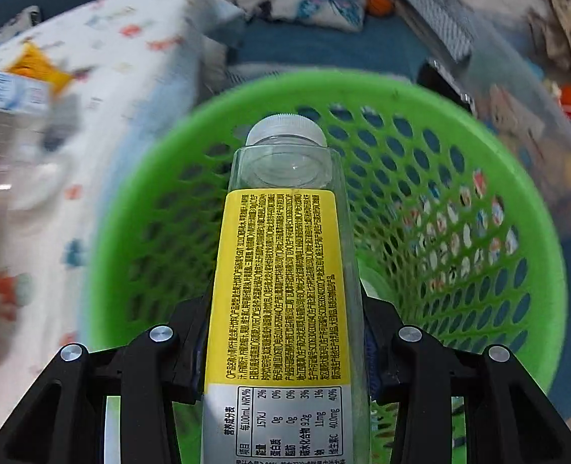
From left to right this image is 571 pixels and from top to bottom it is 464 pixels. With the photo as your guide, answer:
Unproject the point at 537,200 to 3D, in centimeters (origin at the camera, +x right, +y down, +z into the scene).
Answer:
(15.8, -1.4, 14.7)

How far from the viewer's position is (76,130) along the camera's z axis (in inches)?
7.44

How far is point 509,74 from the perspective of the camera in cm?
37.1

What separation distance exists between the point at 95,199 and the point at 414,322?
1.014 feet

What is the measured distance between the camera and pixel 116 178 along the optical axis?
0.549 feet

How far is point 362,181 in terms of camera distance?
0.886ft

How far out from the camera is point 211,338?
7.5 centimetres

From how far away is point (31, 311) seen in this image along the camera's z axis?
0.429 ft

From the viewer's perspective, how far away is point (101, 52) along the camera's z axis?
23.8 cm

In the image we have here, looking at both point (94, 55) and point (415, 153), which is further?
point (94, 55)

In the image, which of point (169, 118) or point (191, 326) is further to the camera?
point (169, 118)

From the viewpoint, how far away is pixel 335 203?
95 millimetres

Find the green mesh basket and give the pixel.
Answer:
[509, 183]

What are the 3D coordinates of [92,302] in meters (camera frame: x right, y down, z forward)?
(-0.097, 0.039, 0.134)

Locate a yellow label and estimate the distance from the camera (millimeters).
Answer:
[282, 284], 82 millimeters

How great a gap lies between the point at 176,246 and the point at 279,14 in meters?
0.829

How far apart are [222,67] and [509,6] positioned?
703mm

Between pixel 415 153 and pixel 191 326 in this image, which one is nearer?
pixel 191 326

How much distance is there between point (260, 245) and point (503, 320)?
18.0cm
